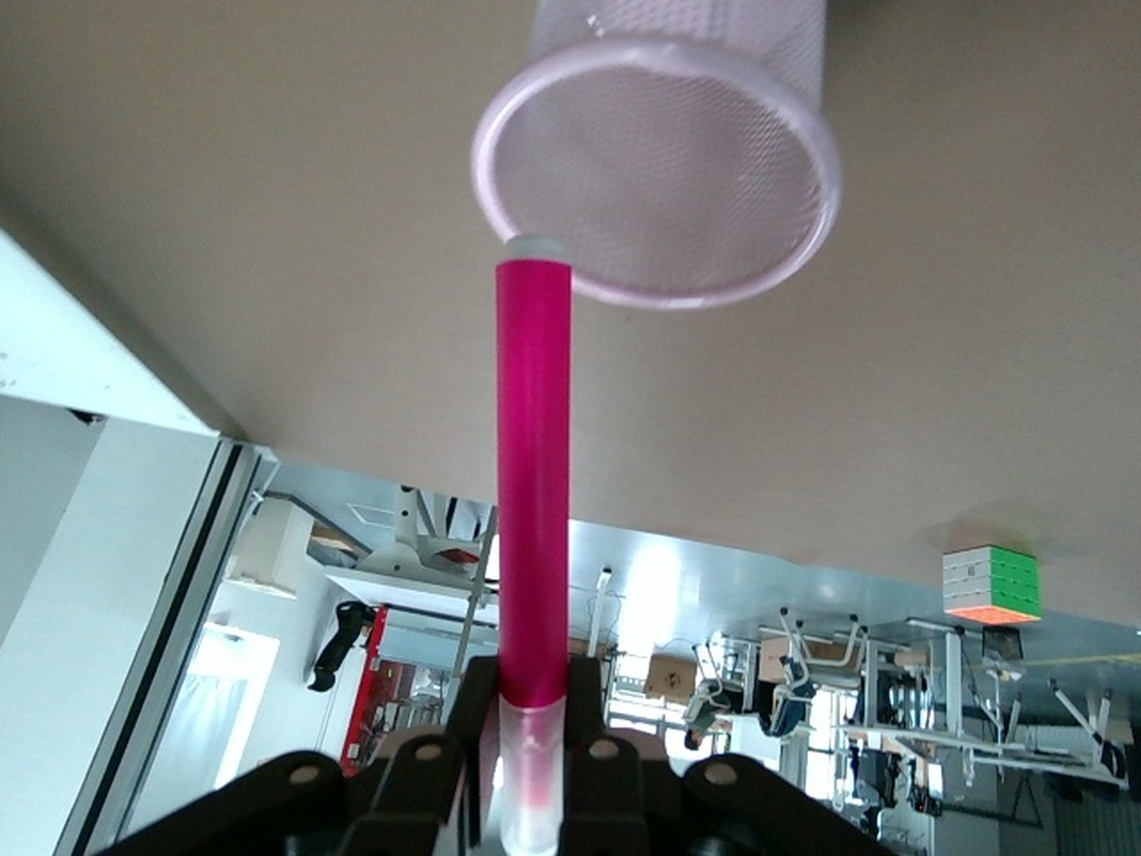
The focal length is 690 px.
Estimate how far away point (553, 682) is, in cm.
14.4
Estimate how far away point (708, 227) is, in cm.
20.5
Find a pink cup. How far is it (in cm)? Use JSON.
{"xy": [660, 170], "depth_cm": 21.6}
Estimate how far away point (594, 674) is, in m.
0.15
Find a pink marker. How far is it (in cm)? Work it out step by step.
Location: (533, 537)
Endpoints: (500, 555), (567, 555)
Span in pixels = 567 - 500 = 67 px
Real span ≈ 1.4 cm
Depth = focal length * real span / span in pixels = 690 * 1.4 / 67 = 14.4 cm
